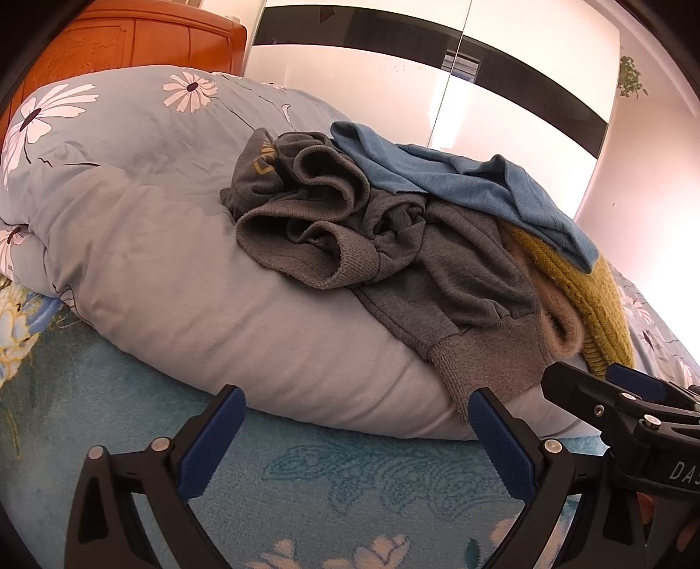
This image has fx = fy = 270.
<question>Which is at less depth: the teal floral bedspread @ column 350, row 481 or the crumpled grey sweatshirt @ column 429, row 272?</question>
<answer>teal floral bedspread</answer>
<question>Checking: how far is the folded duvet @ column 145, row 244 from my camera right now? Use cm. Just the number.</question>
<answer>15.0</answer>
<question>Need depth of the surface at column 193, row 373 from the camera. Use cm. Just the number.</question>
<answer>13.6</answer>
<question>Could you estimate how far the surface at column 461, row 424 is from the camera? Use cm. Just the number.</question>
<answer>15.3</answer>
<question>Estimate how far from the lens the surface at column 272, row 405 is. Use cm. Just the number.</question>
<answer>14.6</answer>
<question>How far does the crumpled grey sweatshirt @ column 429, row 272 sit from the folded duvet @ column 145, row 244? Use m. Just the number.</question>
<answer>0.213</answer>
